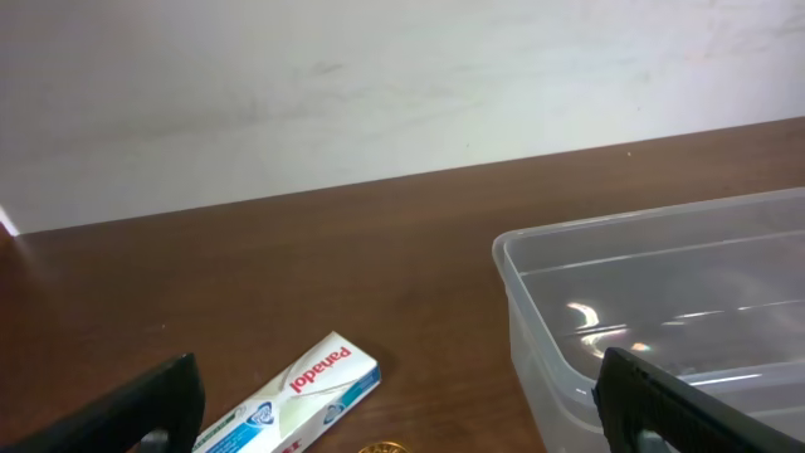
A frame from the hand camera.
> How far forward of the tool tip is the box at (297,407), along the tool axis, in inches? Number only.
4.3
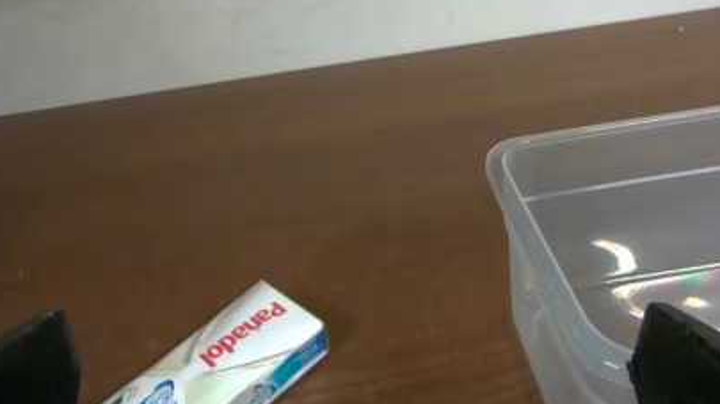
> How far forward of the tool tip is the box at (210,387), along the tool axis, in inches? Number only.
4.3
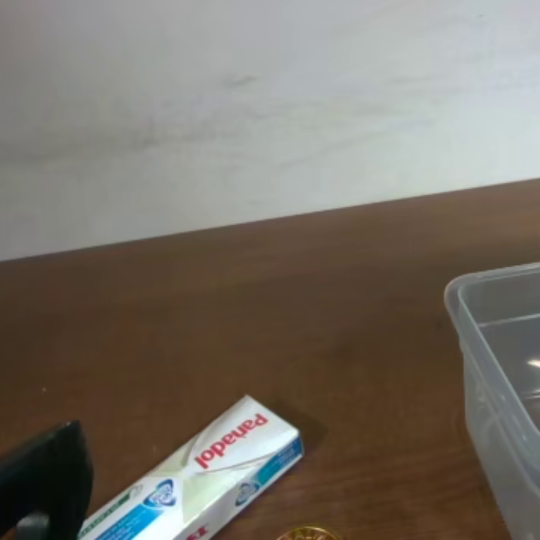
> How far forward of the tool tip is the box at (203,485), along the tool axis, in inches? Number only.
4.3
